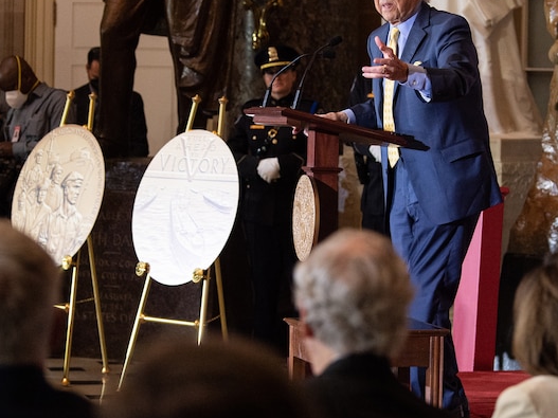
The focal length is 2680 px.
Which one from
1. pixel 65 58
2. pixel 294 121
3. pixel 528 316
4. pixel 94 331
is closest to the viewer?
pixel 528 316

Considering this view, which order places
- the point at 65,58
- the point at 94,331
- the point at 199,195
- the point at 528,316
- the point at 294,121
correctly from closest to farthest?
the point at 528,316 → the point at 294,121 → the point at 199,195 → the point at 94,331 → the point at 65,58

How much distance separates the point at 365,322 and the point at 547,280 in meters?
0.56

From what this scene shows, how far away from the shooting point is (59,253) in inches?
442

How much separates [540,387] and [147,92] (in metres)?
17.3

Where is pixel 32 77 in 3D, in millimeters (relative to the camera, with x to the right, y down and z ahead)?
(-1325, -705, 14421)

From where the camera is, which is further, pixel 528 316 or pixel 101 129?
pixel 101 129

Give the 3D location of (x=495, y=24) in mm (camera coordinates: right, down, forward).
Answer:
(1266, -1080, 15703)

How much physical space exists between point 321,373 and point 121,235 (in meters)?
9.34

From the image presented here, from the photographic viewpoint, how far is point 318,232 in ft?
25.4

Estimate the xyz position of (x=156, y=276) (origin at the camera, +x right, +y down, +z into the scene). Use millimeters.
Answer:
(-493, 272, 10769)

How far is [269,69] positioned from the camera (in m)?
12.5

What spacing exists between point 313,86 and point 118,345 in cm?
215

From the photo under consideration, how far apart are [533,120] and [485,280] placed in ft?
16.1

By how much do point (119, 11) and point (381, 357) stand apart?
9574 millimetres

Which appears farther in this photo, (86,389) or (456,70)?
(86,389)

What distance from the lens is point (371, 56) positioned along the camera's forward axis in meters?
8.51

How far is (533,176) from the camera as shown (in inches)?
614

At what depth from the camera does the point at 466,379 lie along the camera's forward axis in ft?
33.5

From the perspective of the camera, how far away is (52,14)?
21445 mm

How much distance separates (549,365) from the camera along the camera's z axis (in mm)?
4197

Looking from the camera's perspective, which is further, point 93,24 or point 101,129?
point 93,24

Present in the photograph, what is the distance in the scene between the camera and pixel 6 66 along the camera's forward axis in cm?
1428
